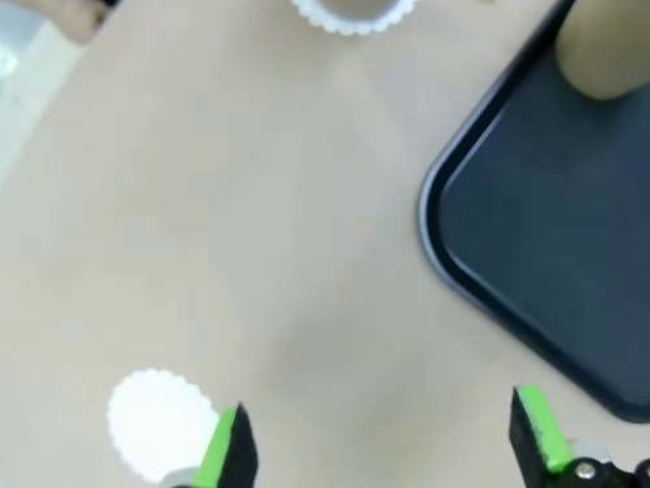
Not the pixel distance, the real one: how far is the spot at pixel x=453, y=450 from the spot at pixel x=379, y=267, in m? Answer: 0.141
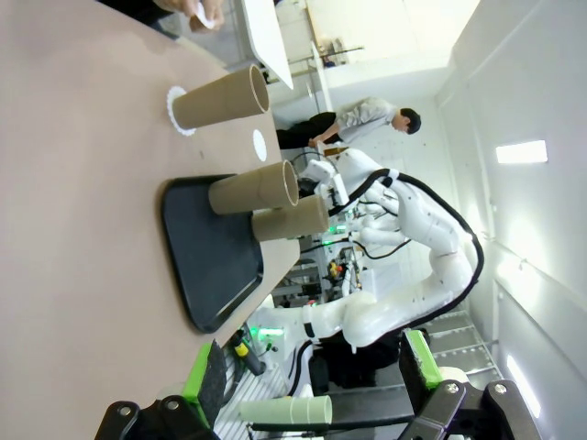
Not the pixel distance, the real one: how far is the spot at pixel x=519, y=93 from the spot at pixel x=48, y=371, in m? Answer: 3.533
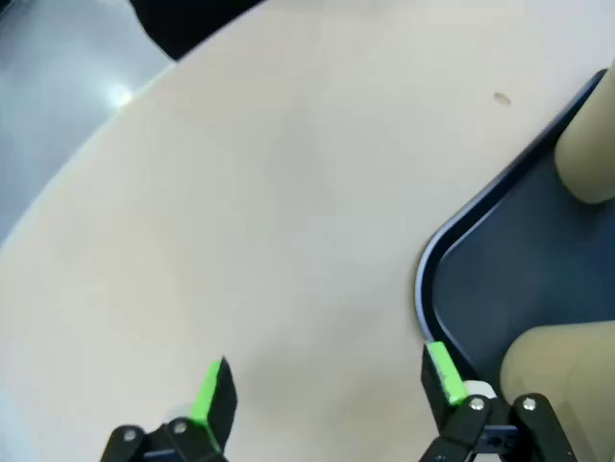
Not the pixel distance, the real one: how far is the spot at pixel x=102, y=106 from the spot at pixel x=110, y=148, in m? Answer: 1.476
